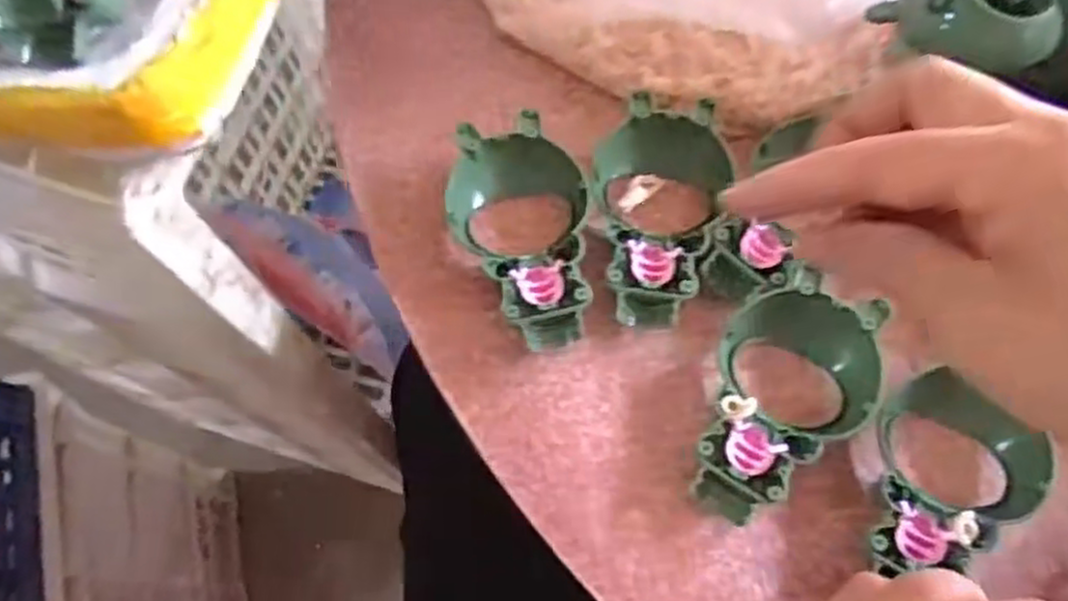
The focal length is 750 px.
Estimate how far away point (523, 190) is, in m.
0.31
